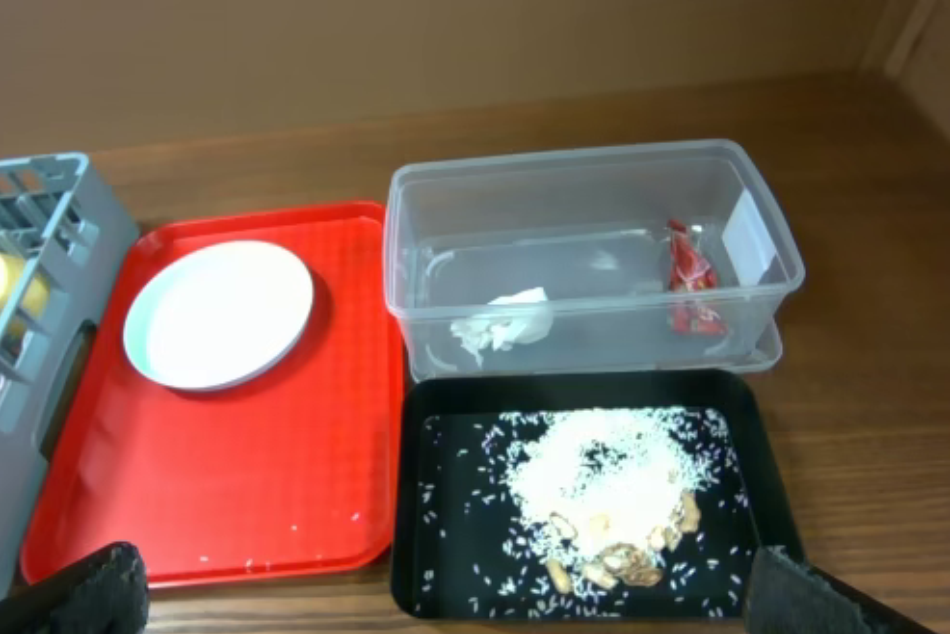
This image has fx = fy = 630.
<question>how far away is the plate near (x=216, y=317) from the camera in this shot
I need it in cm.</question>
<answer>61.0 cm</answer>
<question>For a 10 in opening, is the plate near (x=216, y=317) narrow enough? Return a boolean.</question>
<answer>True</answer>
